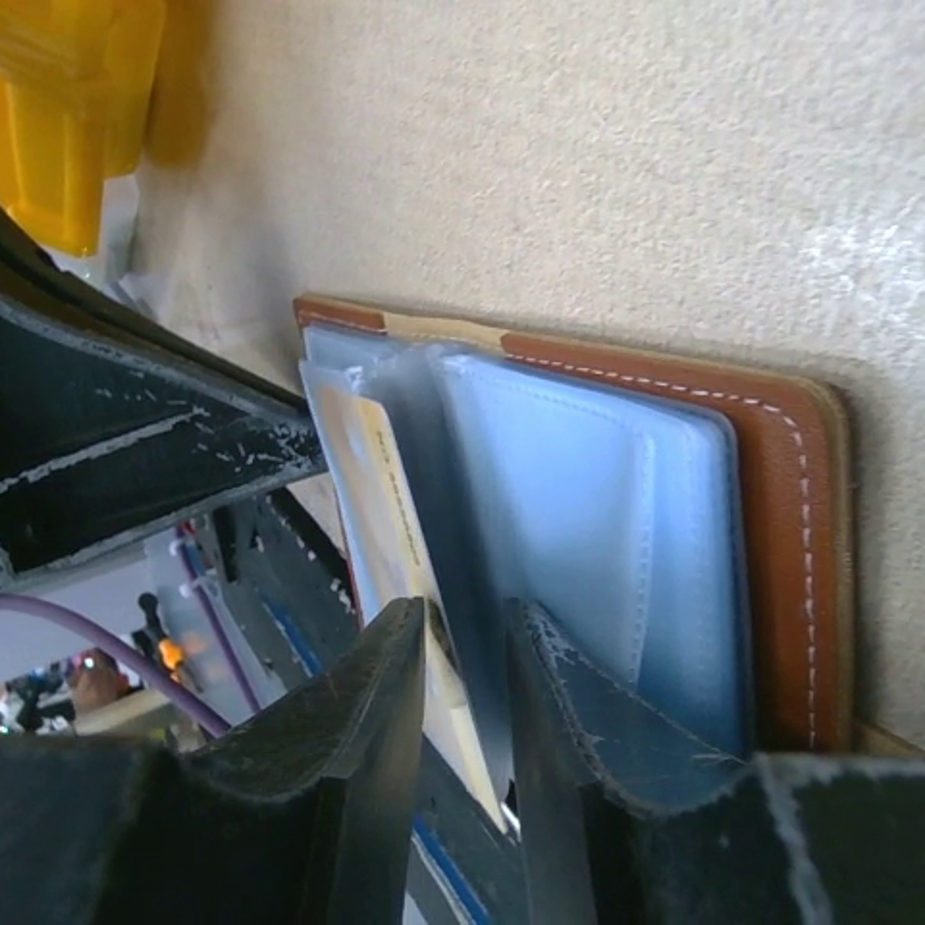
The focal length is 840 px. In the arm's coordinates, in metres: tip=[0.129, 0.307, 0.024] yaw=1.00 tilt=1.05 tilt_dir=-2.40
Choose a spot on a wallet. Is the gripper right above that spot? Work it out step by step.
Wallet: pixel (783, 434)
Going straight down, the gripper lands at: (470, 618)
Offset right in the picture ≈ 0.046 m
Offset up in the picture ≈ 0.059 m
Picture right, in the arm's axes = (cos(yaw), sin(yaw)) = (cos(1.00), sin(1.00)) = (0.540, 0.841)
Picture up, in the arm's axes = (-sin(yaw), cos(yaw)) = (-0.841, 0.540)
Move = offset right · picture right + offset up · picture up = 0.046 · (0.540, 0.841) + 0.059 · (-0.841, 0.540) = (-0.025, 0.071) m
Target = tip + move = (0.129, 0.307) + (-0.025, 0.071) = (0.104, 0.378) m
Distance to move = √((-0.025)² + 0.071²) = 0.075 m
Lined up (within 0.02 m)? 0.075 ≥ 0.02, so no
